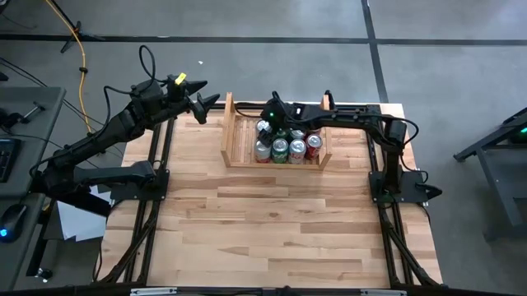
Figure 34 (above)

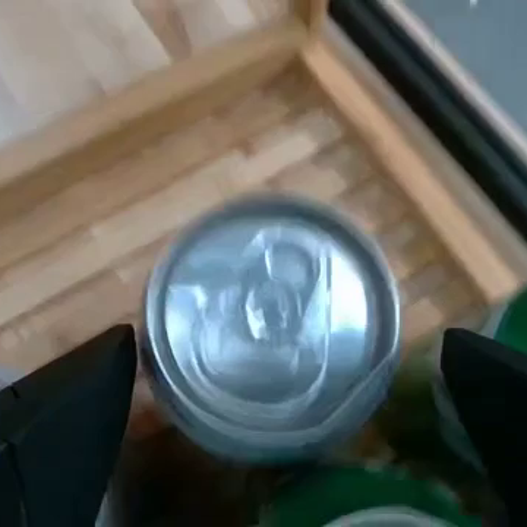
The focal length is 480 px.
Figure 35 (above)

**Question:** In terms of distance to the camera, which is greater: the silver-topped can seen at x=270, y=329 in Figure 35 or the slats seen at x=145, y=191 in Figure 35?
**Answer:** the slats

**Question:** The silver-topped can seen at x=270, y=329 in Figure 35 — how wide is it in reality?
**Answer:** roughly 56 mm

